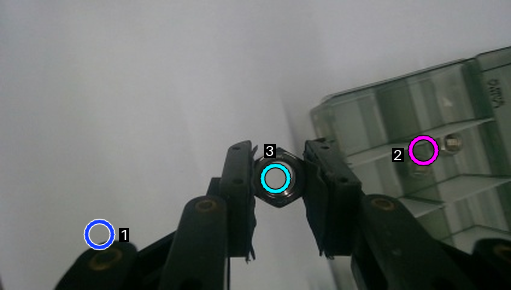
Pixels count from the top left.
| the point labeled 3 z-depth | 21.2 centimeters. |
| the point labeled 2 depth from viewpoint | 21.0 centimeters. |
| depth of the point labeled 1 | 19.0 centimeters. |
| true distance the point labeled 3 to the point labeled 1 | 13.7 centimeters. |
